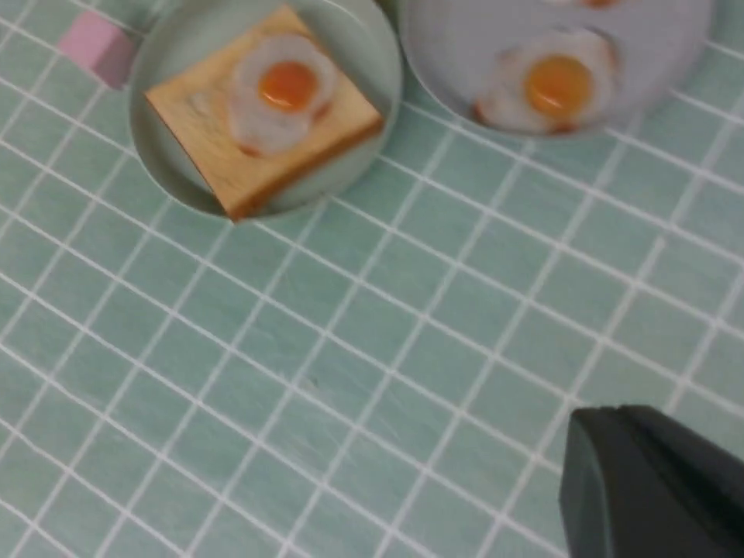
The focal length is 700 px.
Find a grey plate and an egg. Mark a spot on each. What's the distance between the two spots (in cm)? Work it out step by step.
Grey plate: pixel (456, 32), depth ≈ 47.2 cm
Egg: pixel (284, 78), depth ≈ 45.5 cm
Difference across the image ≈ 11.9 cm
Depth difference = 47.2 - 45.5 = 1.7 cm
Total distance = sqrt(difference across the image^2 + depth difference^2) = sqrt(11.9^2 + 1.7^2) = 12.0 cm
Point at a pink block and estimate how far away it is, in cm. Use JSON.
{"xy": [98, 45], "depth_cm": 48.3}
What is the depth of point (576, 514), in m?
0.098
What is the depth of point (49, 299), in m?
0.485
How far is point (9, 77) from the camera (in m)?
0.537
